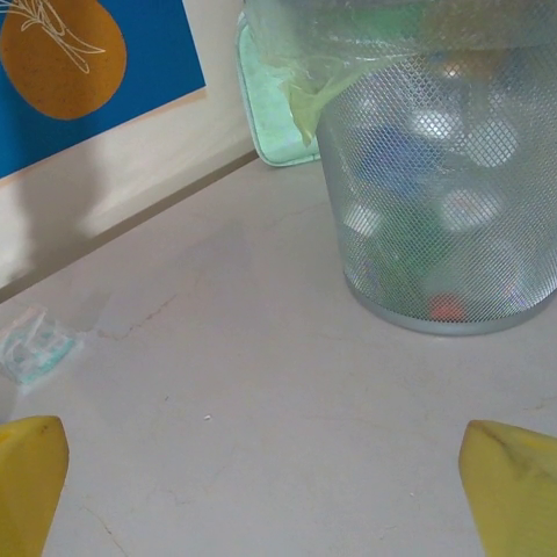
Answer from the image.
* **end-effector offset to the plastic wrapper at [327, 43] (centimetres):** right 3.6; up 7.6; forward 22.2
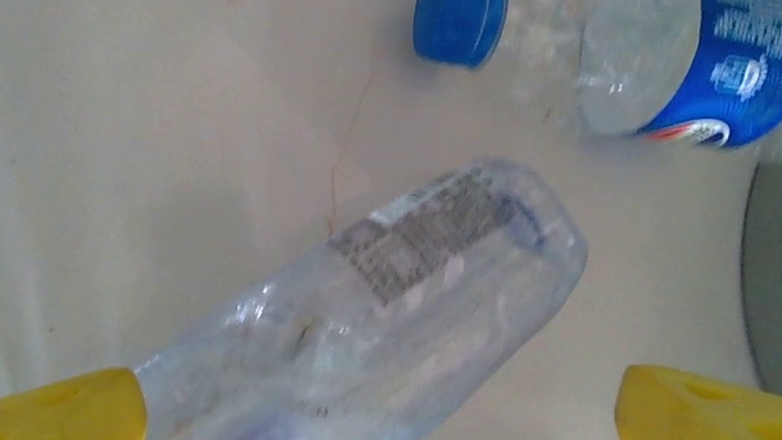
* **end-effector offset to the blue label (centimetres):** right 10.6; up 3.5; forward 8.5
